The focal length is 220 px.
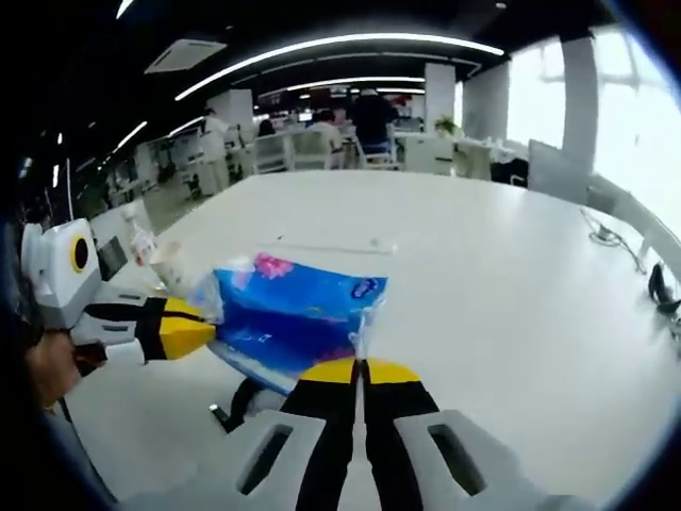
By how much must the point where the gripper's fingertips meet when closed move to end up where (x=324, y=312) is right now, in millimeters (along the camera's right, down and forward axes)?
(-32, -19, 19)

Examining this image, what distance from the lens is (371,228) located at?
461 mm

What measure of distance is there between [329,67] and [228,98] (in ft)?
8.350

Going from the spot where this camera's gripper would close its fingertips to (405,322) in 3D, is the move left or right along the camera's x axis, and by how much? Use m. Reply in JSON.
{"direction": "right", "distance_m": 0.052}

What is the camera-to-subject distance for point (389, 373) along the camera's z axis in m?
0.090

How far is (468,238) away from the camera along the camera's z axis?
417mm

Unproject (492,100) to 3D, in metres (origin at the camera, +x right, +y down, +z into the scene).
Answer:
(2.805, -3.229, 3.090)

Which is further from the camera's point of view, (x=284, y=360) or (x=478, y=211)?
(x=478, y=211)

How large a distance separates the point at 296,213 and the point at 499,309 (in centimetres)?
48.4

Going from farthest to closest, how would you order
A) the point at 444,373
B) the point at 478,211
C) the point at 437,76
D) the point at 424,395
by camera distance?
the point at 437,76 > the point at 478,211 > the point at 444,373 > the point at 424,395

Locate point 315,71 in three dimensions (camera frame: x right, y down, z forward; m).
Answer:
(-0.957, -4.557, 4.020)

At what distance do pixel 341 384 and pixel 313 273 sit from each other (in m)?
0.115

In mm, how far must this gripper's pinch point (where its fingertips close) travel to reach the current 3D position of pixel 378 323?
141

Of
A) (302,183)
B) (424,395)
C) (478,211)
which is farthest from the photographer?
(302,183)

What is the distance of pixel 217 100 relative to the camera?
3598mm

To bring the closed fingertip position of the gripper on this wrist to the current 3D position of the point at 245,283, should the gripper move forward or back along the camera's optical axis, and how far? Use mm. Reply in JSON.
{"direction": "forward", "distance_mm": 36}

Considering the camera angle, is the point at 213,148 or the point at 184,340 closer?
the point at 184,340

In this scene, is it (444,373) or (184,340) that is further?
(444,373)

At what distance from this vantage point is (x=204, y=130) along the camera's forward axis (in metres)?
2.330

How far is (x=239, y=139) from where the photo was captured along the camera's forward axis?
294.8 centimetres

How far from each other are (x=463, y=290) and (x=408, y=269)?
93 mm

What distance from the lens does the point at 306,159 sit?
2.405 metres

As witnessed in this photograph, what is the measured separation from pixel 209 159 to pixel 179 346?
12.050 ft

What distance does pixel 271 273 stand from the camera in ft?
0.587

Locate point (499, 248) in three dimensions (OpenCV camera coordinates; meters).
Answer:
(0.291, -0.020, 0.386)

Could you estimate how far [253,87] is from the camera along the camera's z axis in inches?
157.79

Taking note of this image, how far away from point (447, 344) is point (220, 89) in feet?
20.504
